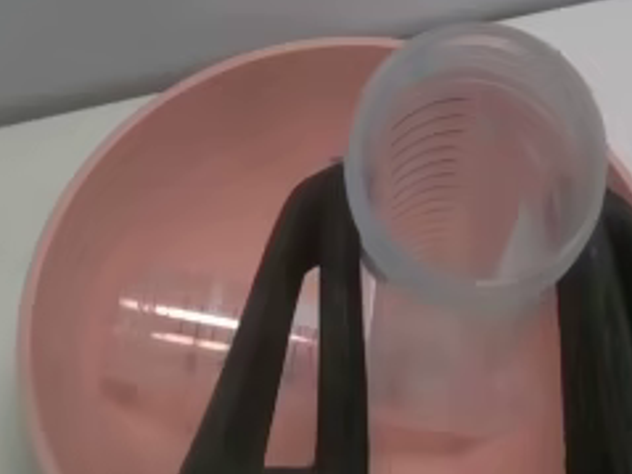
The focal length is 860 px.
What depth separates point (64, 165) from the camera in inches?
11.72

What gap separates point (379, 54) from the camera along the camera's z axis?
22.8cm

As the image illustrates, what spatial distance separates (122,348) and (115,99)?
12.8 centimetres

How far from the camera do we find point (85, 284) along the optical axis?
0.210 meters

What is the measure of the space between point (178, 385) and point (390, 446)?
6.1 centimetres

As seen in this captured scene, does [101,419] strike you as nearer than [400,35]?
Yes

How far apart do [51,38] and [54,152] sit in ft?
0.131

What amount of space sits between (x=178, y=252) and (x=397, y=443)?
7.9 cm

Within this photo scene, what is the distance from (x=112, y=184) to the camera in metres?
0.217

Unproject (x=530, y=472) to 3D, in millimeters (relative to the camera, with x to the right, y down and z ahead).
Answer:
(57, 62, 222)

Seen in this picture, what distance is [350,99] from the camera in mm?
237

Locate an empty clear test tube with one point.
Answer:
[474,165]

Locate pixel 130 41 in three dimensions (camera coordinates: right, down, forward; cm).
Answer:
(-6.0, -6.5, 28.9)

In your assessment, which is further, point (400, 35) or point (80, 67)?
point (400, 35)

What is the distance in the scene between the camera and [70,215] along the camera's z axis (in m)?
0.207

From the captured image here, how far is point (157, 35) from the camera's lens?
0.289 meters

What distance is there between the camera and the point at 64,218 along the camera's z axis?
0.206 m
